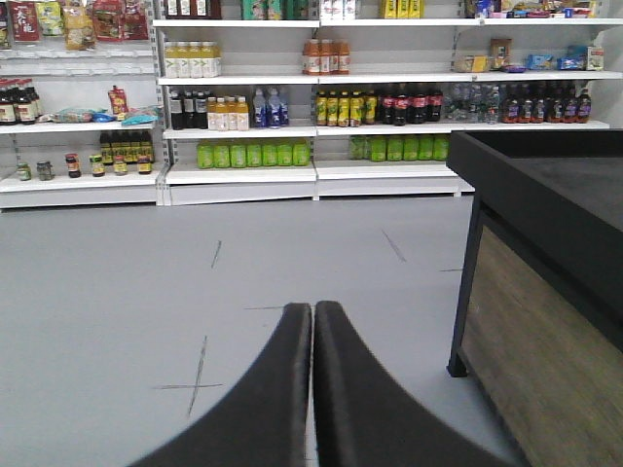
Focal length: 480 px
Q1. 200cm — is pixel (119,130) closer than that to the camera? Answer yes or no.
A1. no

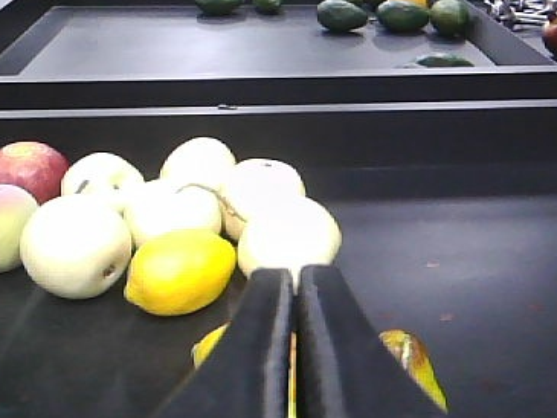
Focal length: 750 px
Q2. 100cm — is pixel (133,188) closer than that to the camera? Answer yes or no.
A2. yes

